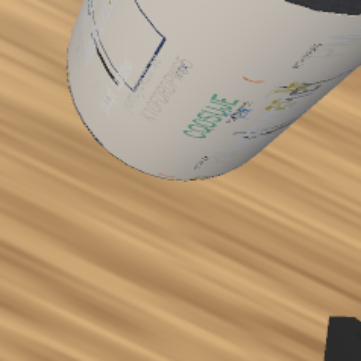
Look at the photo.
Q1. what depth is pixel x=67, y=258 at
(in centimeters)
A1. Around 26.7cm.

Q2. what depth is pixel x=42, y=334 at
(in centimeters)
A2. Around 26.0cm.

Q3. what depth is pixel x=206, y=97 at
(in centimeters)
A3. Around 21.5cm.

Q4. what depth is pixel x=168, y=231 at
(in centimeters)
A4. Around 27.7cm.

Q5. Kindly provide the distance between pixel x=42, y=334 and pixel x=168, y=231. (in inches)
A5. Straight line: 1.8in.

